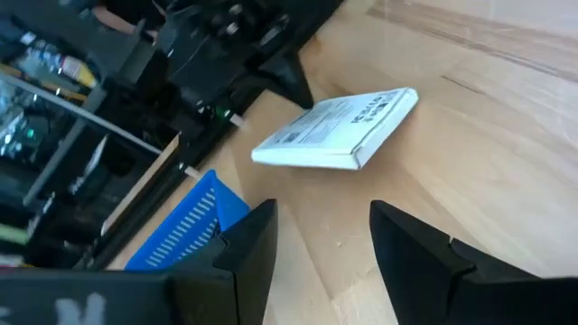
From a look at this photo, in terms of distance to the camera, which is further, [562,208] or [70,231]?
[70,231]

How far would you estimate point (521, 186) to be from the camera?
0.491 feet

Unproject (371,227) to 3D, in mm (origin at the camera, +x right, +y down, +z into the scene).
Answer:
(29, 22, 105)

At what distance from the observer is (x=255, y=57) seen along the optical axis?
25.2cm

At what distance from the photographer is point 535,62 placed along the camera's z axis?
17.5 cm

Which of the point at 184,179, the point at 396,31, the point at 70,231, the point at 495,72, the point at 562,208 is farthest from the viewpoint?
the point at 70,231

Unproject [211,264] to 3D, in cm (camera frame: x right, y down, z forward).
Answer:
(-1.7, 2.1, 6.1)

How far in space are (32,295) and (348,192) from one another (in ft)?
0.670

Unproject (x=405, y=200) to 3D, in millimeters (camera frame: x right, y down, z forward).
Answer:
(74, 23, 190)

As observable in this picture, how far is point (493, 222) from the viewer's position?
150 mm

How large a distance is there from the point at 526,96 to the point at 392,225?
0.148m

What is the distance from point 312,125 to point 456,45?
12.6 centimetres

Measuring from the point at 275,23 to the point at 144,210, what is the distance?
0.378 m

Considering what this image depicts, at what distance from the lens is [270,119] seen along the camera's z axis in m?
0.362

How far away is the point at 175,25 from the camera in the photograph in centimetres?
21.2

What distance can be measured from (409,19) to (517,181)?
7.48 inches

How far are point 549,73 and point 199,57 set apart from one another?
213mm

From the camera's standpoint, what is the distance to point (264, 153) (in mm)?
262

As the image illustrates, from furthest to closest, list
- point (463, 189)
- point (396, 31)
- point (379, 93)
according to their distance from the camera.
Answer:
point (396, 31) → point (379, 93) → point (463, 189)

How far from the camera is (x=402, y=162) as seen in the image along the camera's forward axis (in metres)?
0.205

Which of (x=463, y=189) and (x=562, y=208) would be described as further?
(x=463, y=189)

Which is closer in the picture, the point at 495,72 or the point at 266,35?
the point at 495,72

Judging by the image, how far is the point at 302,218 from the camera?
0.245 m
